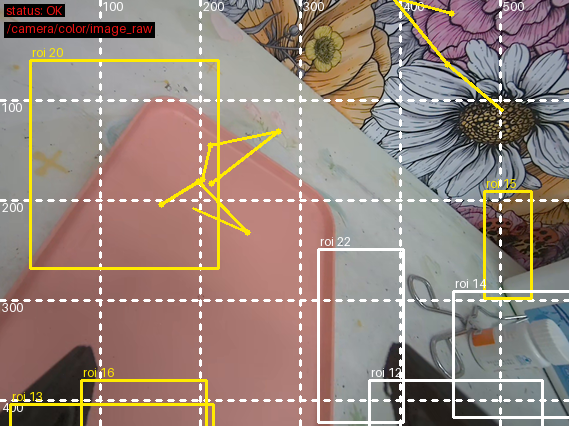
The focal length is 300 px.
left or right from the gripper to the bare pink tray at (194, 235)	left
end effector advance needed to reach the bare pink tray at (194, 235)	0.145 meters
